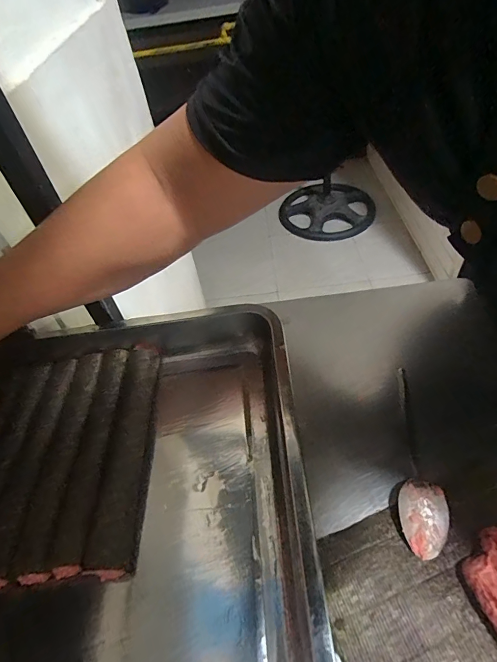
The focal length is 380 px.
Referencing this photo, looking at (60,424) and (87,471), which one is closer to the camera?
(87,471)

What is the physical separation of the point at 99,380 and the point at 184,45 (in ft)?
6.214

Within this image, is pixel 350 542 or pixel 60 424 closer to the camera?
pixel 350 542

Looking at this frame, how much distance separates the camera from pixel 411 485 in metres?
0.316

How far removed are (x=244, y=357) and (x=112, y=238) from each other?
7.28 inches

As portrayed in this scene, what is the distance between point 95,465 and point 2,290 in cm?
16.8

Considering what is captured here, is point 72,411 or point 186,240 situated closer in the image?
point 186,240

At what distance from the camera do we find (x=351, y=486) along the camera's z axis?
337 mm

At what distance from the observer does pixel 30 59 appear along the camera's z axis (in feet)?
1.559

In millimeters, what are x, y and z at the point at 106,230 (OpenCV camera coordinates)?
(-115, -82, 313)

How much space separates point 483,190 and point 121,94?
0.851 meters

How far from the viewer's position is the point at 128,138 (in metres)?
0.841

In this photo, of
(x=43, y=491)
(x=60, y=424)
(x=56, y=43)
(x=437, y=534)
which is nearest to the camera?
(x=437, y=534)

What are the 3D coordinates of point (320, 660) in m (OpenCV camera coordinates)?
(0.041, 0.188, 0.225)

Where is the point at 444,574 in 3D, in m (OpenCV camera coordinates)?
(0.144, 0.179, 0.285)

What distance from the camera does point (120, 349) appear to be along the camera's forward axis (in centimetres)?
42.9

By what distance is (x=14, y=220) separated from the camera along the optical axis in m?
0.387

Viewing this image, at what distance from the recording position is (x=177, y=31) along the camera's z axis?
171.1cm

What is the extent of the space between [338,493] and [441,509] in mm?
81

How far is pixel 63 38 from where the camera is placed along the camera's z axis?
0.558 meters

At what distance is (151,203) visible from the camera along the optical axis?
0.313 m

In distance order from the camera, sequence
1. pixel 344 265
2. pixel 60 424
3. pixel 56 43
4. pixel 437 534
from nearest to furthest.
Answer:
pixel 437 534
pixel 60 424
pixel 56 43
pixel 344 265
